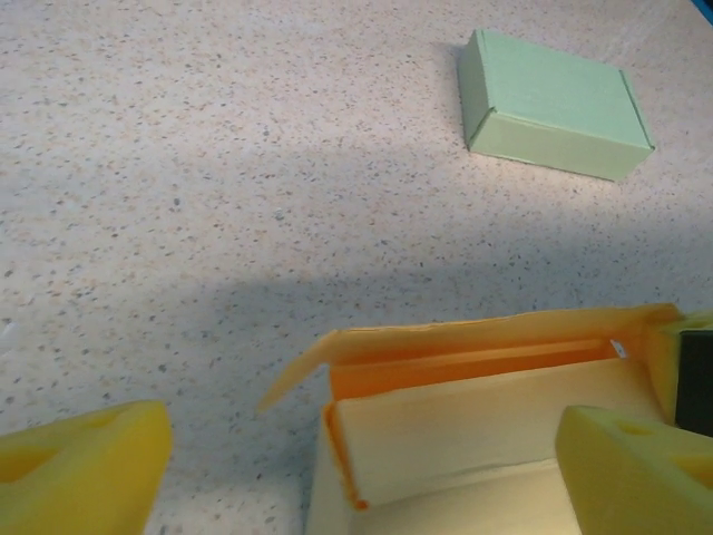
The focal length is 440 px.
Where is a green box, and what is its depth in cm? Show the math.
Location: (543, 106)
Endpoints: (459, 85), (649, 133)
Apparent size = √((649 − 459)² + (133 − 85)²) = 196 px
Physical size ≈ 16.3 cm
Depth = focal length × physical size / apparent size = 440 × 16.3 / 196 = 36.6 cm
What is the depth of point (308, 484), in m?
0.218
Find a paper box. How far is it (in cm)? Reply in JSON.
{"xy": [441, 415], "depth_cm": 14.5}
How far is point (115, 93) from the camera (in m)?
0.299
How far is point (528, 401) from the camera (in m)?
0.155
